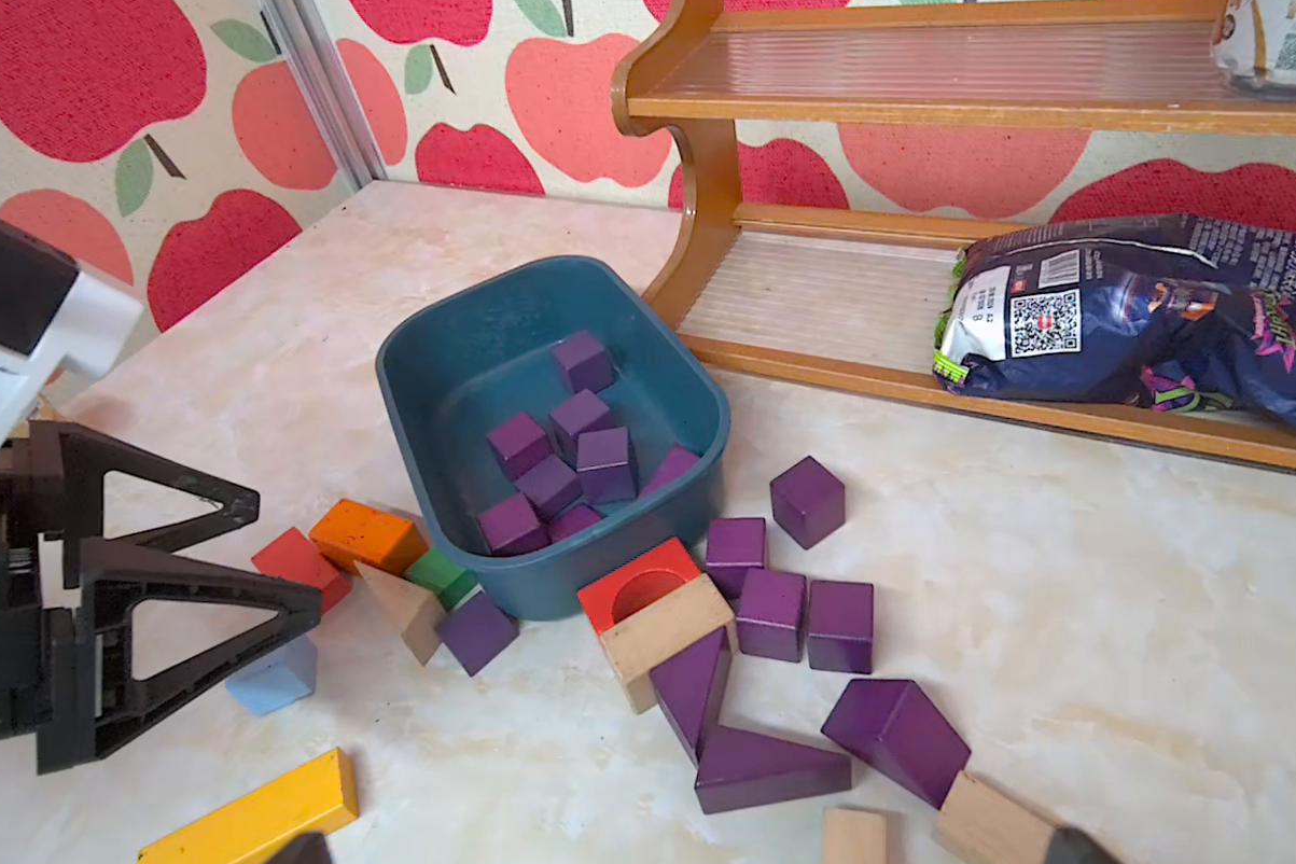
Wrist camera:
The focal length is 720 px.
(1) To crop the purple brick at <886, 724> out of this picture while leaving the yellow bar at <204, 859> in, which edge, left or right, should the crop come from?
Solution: right
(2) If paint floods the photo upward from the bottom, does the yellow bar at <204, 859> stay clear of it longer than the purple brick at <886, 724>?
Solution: no
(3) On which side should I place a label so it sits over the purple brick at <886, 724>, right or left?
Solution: right
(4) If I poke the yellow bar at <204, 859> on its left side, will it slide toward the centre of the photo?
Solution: yes
